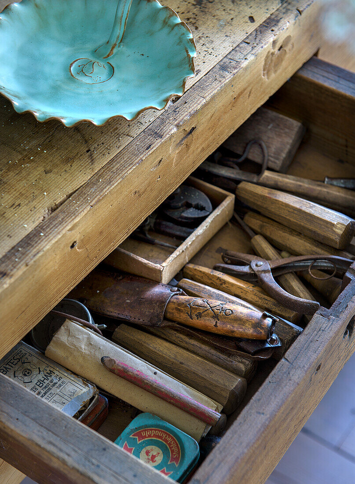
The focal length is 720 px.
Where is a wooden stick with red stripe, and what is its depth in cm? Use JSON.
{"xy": [162, 391], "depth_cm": 62.3}
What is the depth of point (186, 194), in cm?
79.3
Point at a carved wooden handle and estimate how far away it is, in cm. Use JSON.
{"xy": [220, 317], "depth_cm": 65.7}
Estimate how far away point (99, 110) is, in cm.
63.2
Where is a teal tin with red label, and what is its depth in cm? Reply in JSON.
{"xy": [160, 446], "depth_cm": 61.0}
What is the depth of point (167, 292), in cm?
69.3
